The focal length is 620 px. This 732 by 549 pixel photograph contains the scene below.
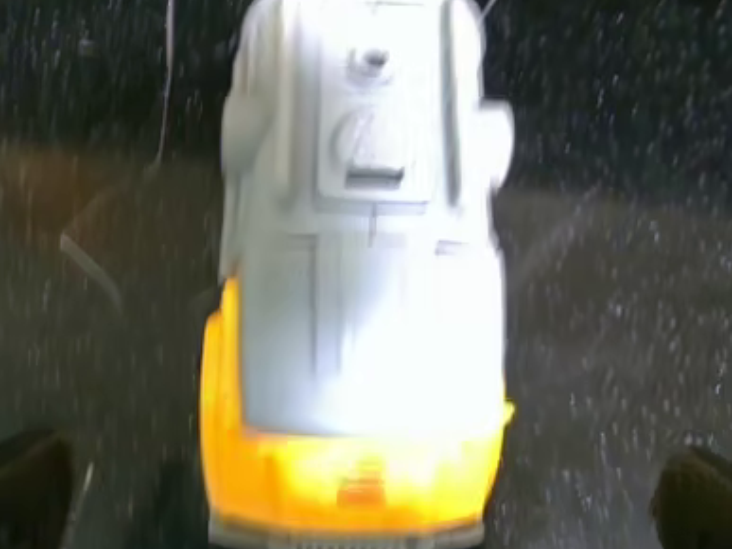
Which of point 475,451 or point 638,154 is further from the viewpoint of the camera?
point 638,154

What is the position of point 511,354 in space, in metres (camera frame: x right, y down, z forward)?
(0.038, 0.021, 0.161)

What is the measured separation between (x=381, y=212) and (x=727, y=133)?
0.152 m

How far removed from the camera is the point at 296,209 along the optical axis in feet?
0.296

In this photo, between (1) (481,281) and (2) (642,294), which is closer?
(1) (481,281)

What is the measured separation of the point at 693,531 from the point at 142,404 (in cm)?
11.7

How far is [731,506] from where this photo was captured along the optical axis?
3.18 inches

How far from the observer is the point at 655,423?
160 millimetres

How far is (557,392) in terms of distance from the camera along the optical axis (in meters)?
0.159

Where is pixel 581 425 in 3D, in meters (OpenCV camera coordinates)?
(0.054, 0.038, 0.157)

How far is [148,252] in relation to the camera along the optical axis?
159 mm

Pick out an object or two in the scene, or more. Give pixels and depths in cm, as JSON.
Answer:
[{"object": "toy truck", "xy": [358, 269], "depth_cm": 8.9}]

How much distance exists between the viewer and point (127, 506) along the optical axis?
138 millimetres

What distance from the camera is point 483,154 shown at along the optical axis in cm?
9.9

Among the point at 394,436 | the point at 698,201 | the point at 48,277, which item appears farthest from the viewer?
the point at 698,201

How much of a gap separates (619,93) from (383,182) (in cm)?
13.3

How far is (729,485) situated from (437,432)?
3.9 centimetres

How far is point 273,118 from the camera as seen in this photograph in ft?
0.315
